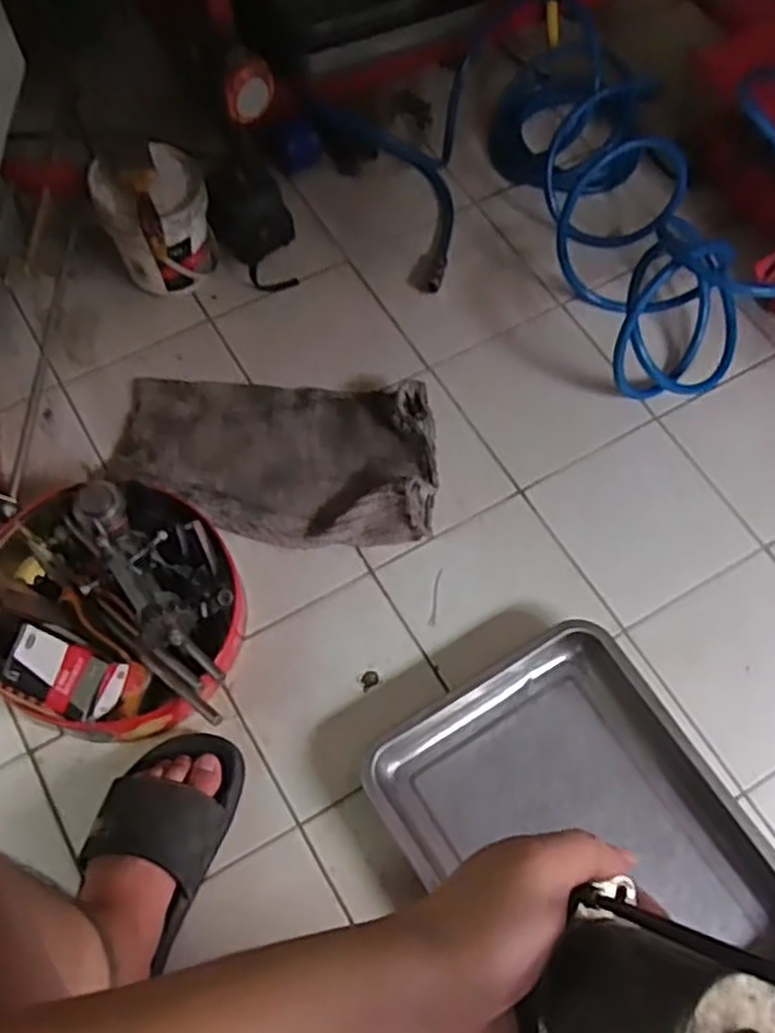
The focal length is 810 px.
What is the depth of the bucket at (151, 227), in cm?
96.8
